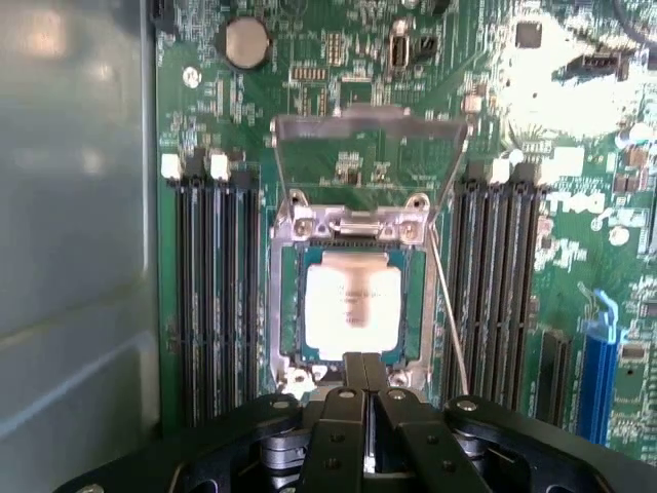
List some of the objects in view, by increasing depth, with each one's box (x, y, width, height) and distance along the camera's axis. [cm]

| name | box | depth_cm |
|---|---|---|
| black memory slot | [482, 188, 27, 216] | 17.3 |
| blue expansion slot | [578, 290, 42, 155] | 17.4 |
| black memory slot | [505, 186, 36, 224] | 17.5 |
| black memory slot | [496, 187, 27, 219] | 17.7 |
| metal CPU socket bracket | [268, 104, 200, 286] | 17.7 |
| black memory slot | [175, 186, 20, 240] | 17.8 |
| black memory slot | [219, 189, 18, 224] | 18.0 |
| black memory slot | [536, 331, 36, 96] | 18.0 |
| green motherboard | [153, 0, 504, 464] | 18.0 |
| black memory slot | [470, 189, 25, 206] | 18.1 |
| black memory slot | [503, 185, 27, 224] | 18.2 |
| black memory slot | [449, 185, 28, 214] | 18.3 |
| black memory slot | [473, 187, 28, 212] | 18.4 |
| black memory slot | [464, 190, 23, 199] | 18.6 |
| black memory slot | [242, 190, 17, 211] | 18.7 |
| black memory slot | [192, 183, 13, 242] | 18.8 |
| black memory slot | [441, 184, 27, 220] | 19.0 |
| black memory slot | [198, 184, 19, 236] | 19.2 |

